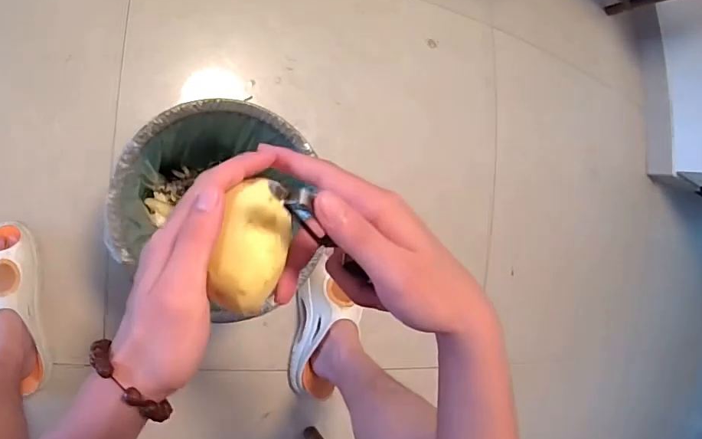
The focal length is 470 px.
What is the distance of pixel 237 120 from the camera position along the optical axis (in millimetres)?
560

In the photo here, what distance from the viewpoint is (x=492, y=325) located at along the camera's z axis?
0.963 ft

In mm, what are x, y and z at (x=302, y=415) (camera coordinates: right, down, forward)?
(-86, 389, 882)

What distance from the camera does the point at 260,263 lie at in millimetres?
265

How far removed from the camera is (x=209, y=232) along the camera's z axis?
23.2 centimetres

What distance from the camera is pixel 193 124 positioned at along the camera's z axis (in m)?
0.545

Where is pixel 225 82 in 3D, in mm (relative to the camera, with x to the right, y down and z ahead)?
(-209, -248, 792)

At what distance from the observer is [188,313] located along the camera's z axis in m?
0.219

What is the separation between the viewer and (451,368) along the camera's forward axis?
30.2 centimetres

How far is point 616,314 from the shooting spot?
1358mm

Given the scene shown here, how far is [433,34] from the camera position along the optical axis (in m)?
0.980

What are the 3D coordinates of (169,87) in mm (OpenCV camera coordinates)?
(-299, -237, 750)
